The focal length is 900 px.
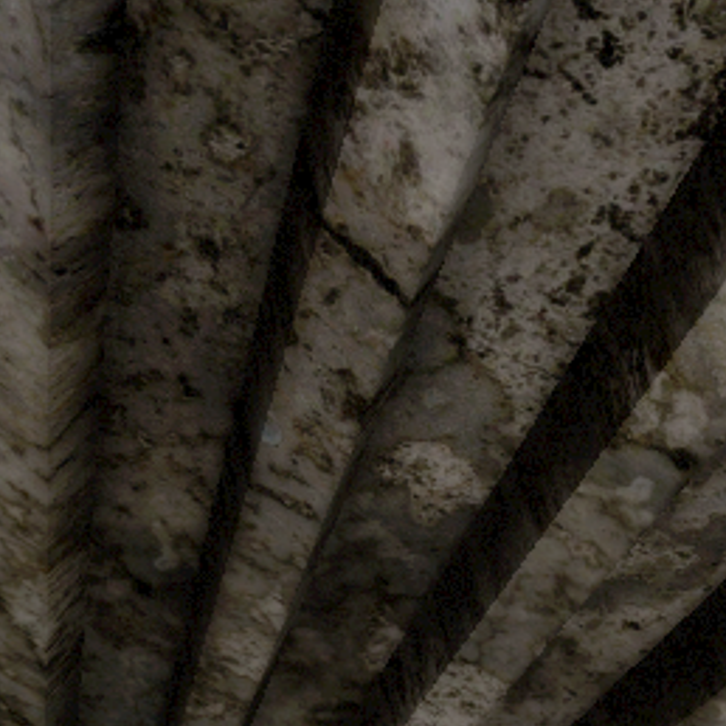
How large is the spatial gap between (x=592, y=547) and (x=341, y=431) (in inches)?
19.9

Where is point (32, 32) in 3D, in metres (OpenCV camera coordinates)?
(-0.40, -0.39, 1.14)

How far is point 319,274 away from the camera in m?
1.33

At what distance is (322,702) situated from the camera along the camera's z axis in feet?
7.78

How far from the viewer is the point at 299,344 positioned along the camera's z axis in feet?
4.62

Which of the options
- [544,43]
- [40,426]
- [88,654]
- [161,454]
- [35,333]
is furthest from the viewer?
[88,654]

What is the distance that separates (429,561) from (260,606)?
1.26 ft

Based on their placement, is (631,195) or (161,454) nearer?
(631,195)

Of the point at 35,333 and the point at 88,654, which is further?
the point at 88,654

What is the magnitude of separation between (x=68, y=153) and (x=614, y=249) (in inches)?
31.6

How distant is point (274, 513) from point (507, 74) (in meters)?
0.81

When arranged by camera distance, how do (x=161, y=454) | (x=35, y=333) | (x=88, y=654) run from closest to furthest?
1. (x=35, y=333)
2. (x=161, y=454)
3. (x=88, y=654)

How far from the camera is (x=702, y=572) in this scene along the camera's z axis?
75.6 inches

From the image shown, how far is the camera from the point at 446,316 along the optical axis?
1569 millimetres

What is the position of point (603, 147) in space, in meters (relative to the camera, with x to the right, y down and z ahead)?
(0.31, -0.27, 1.39)

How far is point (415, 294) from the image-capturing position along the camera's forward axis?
1.36 meters

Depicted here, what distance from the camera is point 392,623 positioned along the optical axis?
211 centimetres

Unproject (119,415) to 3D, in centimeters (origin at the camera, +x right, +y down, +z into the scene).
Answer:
(-48, 10, 175)

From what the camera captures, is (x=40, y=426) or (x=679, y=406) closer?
(x=679, y=406)

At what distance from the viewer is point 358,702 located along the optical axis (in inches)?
92.6

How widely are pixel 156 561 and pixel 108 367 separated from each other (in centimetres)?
58

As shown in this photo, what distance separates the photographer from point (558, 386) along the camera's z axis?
164 cm

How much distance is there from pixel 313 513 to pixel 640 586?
765mm
